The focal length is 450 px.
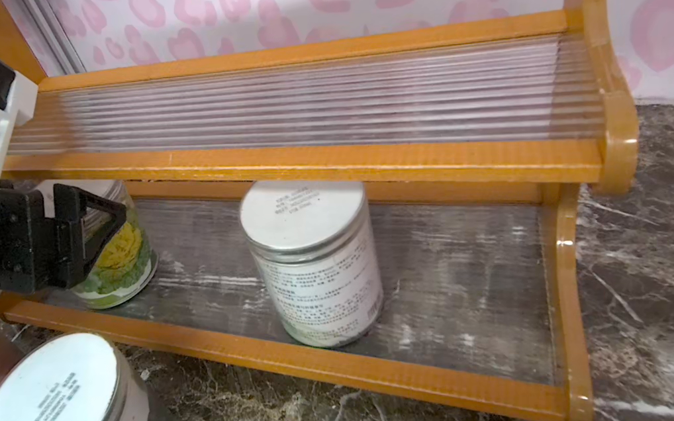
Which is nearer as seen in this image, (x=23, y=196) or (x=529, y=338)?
(x=23, y=196)

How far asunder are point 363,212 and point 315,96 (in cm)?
8.4

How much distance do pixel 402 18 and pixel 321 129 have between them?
330 millimetres

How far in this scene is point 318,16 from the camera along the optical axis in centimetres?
57.6

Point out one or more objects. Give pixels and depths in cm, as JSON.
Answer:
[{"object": "shelf", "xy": [338, 161], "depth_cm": 24.5}, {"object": "labelled plain jar", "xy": [310, 263], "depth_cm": 27.5}, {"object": "yellow-filled jar", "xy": [126, 261], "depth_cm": 37.9}]

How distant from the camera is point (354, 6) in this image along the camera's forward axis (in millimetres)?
554

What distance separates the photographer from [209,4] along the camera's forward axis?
2.011 feet

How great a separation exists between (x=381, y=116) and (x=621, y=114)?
0.389ft

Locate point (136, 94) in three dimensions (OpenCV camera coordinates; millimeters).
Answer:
(-177, -95, 369)

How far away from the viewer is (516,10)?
0.508m

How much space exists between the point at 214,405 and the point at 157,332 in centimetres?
7.4

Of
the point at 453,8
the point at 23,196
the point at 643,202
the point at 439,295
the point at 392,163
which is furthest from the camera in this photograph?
the point at 453,8

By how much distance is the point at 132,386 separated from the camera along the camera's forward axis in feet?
0.854

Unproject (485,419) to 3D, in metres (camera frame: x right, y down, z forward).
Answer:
(0.092, 0.124, 0.300)

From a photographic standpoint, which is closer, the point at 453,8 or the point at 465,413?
the point at 465,413

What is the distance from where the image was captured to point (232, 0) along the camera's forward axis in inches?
23.52

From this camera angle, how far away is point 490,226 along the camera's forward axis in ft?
1.325

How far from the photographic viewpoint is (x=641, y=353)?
315 mm
